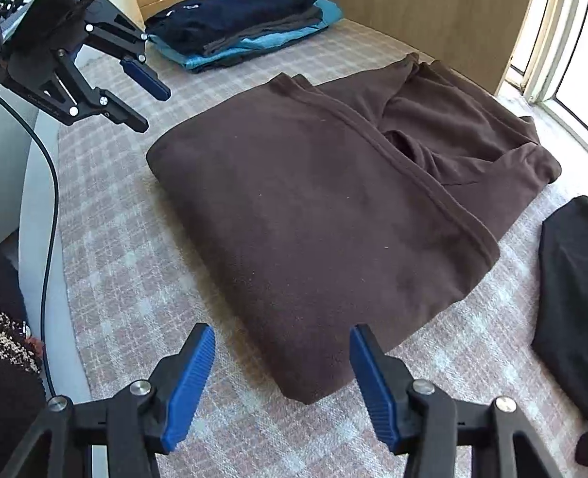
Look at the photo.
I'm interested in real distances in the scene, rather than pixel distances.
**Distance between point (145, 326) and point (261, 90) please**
~252 millimeters

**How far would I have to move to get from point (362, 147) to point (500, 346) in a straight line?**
They're about 194 millimeters apart.

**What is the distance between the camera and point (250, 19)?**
I'd say 355 millimeters.

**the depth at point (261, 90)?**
About 289 millimeters.

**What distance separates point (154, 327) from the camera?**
I'd estimate 190 millimeters.

